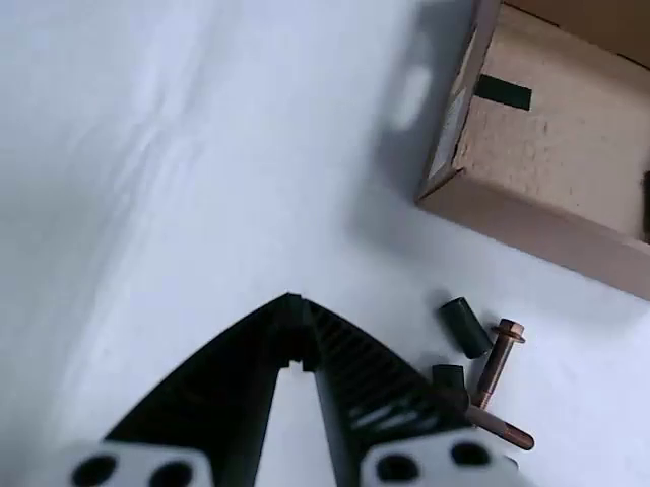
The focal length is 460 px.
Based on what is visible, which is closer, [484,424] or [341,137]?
[484,424]

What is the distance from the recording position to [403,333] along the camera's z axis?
0.908ft

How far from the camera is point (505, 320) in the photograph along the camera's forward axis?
11.06 inches

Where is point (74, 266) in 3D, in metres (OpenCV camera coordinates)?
(-0.138, 0.012, 0.253)

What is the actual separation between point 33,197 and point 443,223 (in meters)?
0.245

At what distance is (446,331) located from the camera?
0.282 m

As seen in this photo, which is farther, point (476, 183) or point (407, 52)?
point (407, 52)

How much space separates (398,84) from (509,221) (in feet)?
0.409

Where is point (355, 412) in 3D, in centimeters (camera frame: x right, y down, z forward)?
(0.6, 3.2, 8.7)

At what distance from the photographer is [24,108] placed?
27.0cm

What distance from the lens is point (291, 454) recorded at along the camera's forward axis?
25.0 centimetres

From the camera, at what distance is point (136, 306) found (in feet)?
0.834

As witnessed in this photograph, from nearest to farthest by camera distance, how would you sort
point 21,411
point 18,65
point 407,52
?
point 21,411 < point 18,65 < point 407,52

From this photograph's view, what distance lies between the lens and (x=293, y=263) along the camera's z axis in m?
0.276

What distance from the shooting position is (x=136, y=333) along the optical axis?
0.251 m

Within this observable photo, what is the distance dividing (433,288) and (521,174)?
4.15 inches

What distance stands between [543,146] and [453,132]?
100mm

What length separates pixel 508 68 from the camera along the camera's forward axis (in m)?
0.337

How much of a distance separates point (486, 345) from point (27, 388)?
25.0 centimetres

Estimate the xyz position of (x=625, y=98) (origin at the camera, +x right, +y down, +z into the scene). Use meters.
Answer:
(0.227, -0.110, 0.348)

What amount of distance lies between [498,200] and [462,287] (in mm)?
68

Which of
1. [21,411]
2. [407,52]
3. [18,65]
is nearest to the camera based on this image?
[21,411]

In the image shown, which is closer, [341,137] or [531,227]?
[531,227]
